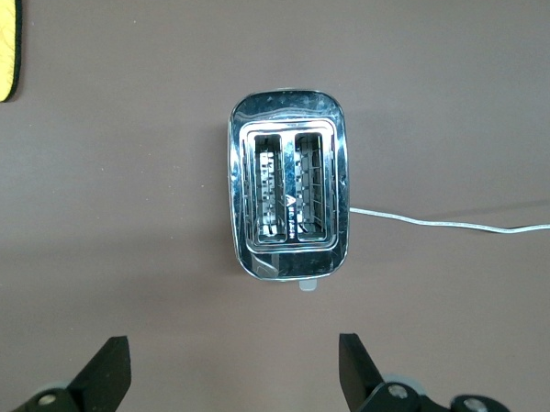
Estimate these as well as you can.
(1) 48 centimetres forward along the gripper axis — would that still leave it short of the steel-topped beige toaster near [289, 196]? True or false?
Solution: false
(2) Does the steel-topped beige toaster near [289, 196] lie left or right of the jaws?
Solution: right
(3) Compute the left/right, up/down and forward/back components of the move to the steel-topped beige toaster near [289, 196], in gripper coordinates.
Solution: right: 5.4 centimetres, up: 4.4 centimetres, forward: 30.2 centimetres
